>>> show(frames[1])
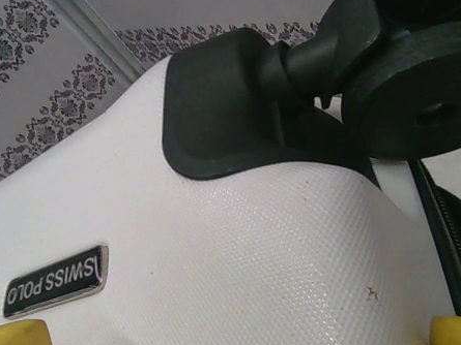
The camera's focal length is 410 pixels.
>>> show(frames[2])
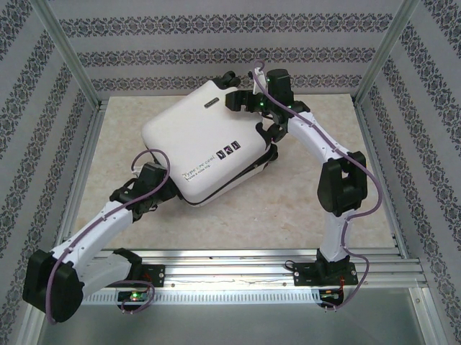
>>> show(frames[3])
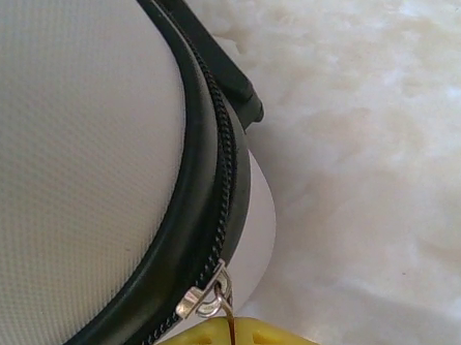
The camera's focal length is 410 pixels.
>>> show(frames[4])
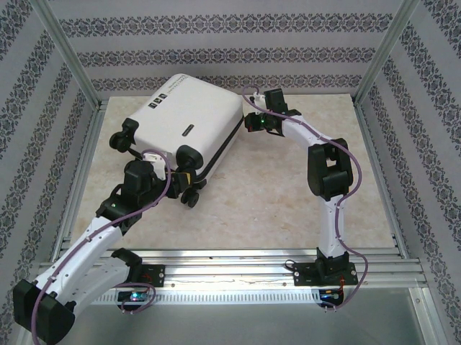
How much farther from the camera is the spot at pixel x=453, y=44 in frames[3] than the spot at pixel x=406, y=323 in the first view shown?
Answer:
108 millimetres.
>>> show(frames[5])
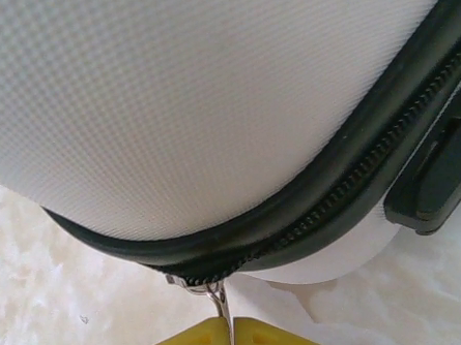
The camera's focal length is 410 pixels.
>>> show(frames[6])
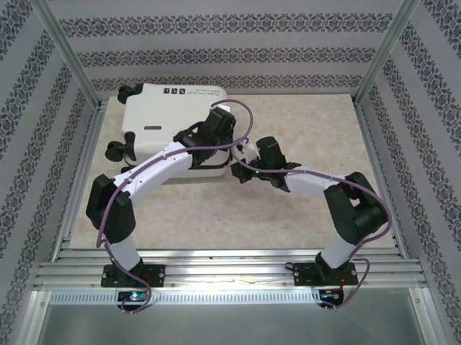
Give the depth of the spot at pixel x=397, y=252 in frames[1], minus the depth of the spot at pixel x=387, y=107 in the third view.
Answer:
-98 millimetres.
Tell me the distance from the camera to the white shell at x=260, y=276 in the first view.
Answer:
91 millimetres.
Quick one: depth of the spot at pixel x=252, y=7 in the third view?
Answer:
244 millimetres.
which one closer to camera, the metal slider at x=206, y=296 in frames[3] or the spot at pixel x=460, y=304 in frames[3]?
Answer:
The metal slider at x=206, y=296 in frames[3].
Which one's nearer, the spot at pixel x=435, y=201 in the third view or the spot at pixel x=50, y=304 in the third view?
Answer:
The spot at pixel x=50, y=304 in the third view.
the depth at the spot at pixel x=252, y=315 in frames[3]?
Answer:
186 millimetres.
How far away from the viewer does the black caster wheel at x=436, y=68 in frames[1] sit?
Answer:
101 millimetres.
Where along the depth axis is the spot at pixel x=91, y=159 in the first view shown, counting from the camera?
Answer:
146 millimetres.
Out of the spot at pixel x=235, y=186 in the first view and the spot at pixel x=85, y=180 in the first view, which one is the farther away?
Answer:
The spot at pixel x=85, y=180 in the first view.
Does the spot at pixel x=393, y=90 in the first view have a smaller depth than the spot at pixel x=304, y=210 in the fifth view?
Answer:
No.
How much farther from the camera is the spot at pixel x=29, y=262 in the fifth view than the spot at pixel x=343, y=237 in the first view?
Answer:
183 millimetres.
